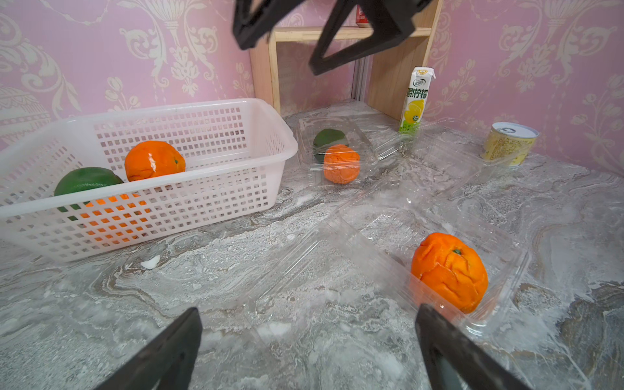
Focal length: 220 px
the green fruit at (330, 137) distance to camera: 43.2 cm.
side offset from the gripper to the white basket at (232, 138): 16.4 cm to the left.
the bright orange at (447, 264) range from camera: 20.1 cm.
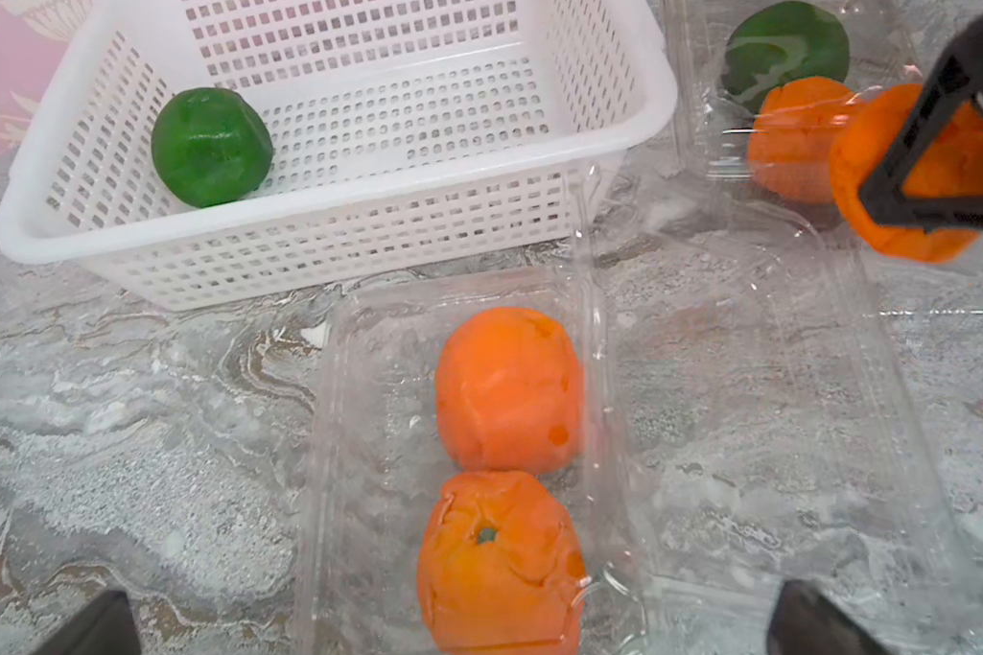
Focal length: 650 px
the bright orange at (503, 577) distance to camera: 23.0 cm.
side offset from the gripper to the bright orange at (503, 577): 1.7 cm to the right.
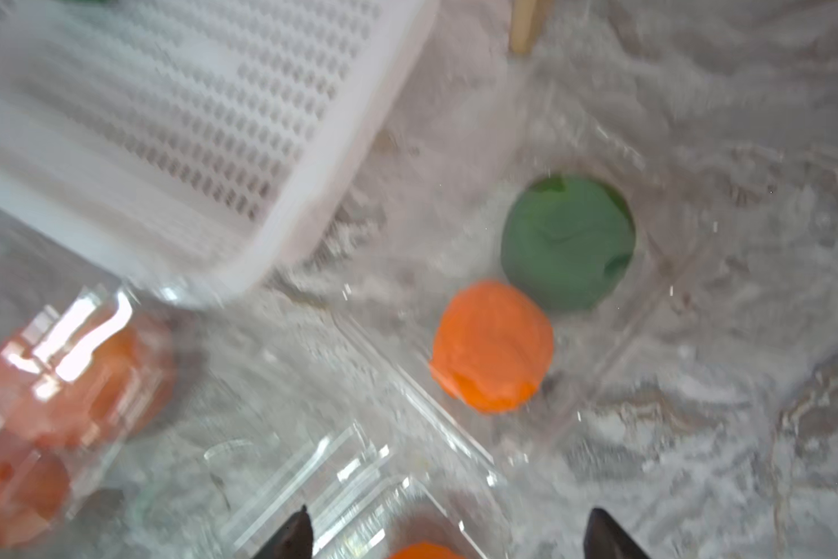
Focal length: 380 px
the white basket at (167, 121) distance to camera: 26.9 cm.
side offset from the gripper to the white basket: 19.9 cm to the left.
